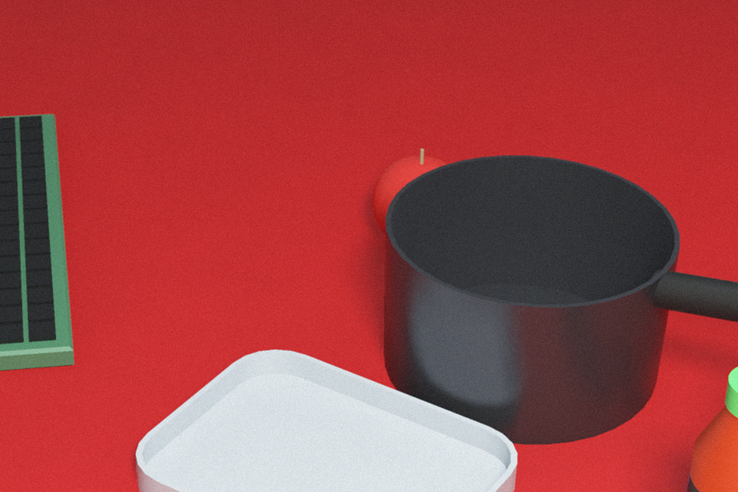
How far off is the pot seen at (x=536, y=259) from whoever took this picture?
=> Roughly 117.7 cm
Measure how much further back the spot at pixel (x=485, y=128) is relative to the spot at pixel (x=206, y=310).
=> Roughly 21.7 cm
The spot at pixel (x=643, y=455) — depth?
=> Roughly 104.7 cm
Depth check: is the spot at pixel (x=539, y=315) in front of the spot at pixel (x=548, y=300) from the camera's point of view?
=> Yes
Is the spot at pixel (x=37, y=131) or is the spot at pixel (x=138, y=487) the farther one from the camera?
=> The spot at pixel (x=37, y=131)
